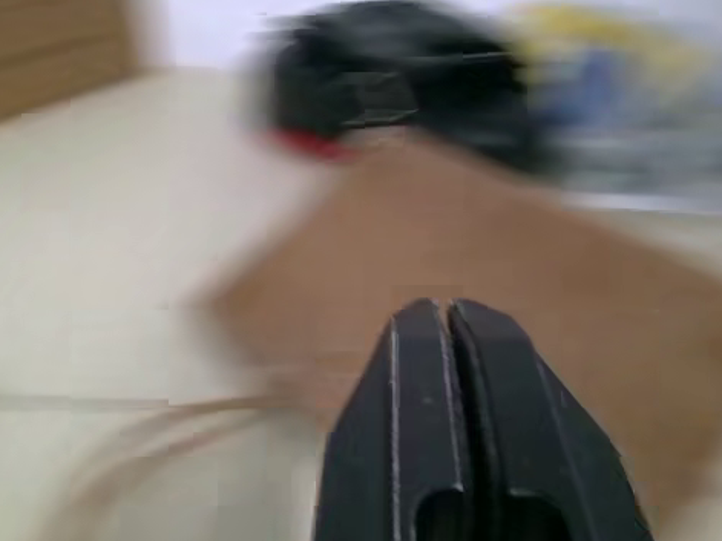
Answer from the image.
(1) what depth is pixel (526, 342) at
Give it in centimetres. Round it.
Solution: 8 centimetres.
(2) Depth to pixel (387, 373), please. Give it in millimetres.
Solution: Estimated at 76 millimetres.
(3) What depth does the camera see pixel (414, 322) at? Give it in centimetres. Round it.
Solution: The depth is 9 centimetres.
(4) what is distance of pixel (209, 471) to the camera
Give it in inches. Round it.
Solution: 8 inches, roughly.
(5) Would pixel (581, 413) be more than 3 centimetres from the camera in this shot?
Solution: Yes.
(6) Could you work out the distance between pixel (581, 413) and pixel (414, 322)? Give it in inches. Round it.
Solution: Just about 1 inch.
